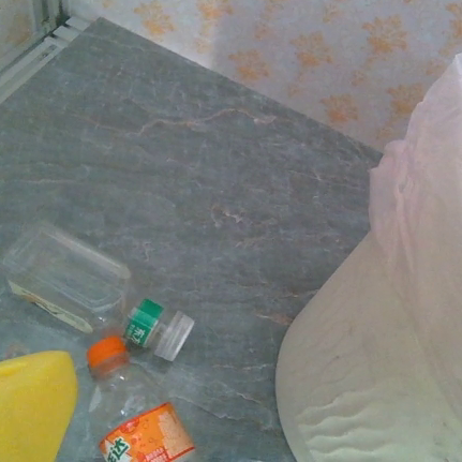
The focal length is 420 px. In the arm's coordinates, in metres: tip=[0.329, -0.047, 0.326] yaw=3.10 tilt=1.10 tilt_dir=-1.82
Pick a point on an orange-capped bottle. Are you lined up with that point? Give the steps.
Orange-capped bottle: at (137, 427)
Going straight down, the gripper lands at: (149, 452)
Error right in the picture ≈ -0.011 m
Error up in the picture ≈ 0.017 m
Picture right, in the arm's axes = (cos(yaw), sin(yaw)) = (cos(3.10), sin(3.10)) = (-0.999, 0.042)
Picture up, in the arm's axes = (-sin(yaw), cos(yaw)) = (-0.042, -0.999)
Move = error right * picture right + error up * picture up = -0.011 * (-0.999, 0.042) + 0.017 * (-0.042, -0.999) = (0.010, -0.017) m
Target = tip + move = (0.329, -0.047) + (0.010, -0.017) = (0.339, -0.064) m
Distance to move = sqrt(0.010^2 + (-0.017)^2) = 0.01972 m
Lined up (within 0.02 m)? 0.01972 < 0.02, so yes
